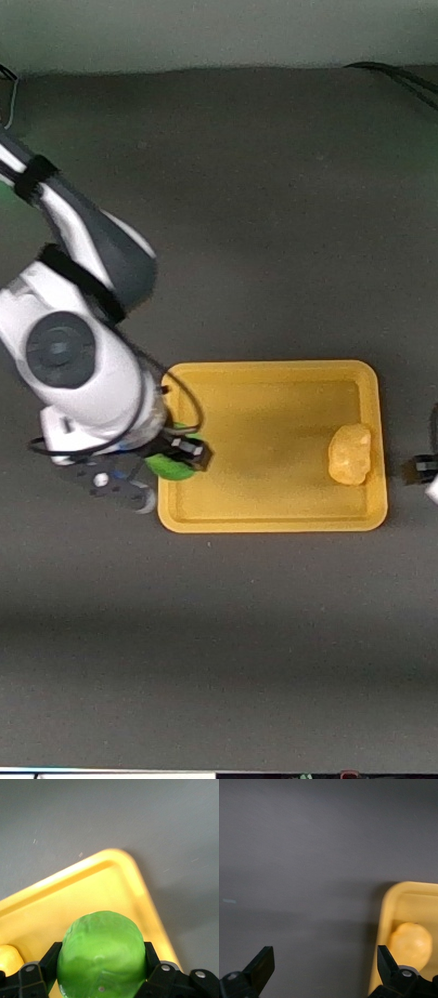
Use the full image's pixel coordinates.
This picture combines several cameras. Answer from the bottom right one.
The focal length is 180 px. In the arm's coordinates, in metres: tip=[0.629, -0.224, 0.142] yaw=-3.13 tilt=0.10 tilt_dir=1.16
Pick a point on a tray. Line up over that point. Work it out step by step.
Tray: at (404, 897)
Spot straight below the gripper: (334, 912)
Offset right in the image ≈ 0.113 m
Offset up in the image ≈ 0.027 m
Image right, in the arm's axes = (cos(yaw), sin(yaw)) = (cos(-3.13), sin(-3.13)) = (-1.000, -0.012)
Image up, in the arm's axes = (-sin(yaw), cos(yaw)) = (0.012, -1.000)
Move = offset right * image right + offset up * image up = 0.113 * (-1.000, -0.012) + 0.027 * (0.012, -1.000) = (-0.113, -0.028) m
Target = tip + move = (0.629, -0.224) + (-0.113, -0.028) = (0.516, -0.252) m
Distance to move = sqrt((-0.113)^2 + (-0.028)^2) = 0.116 m
Lined up before the move (within 0.02 m)? 0.116 >= 0.02, so no
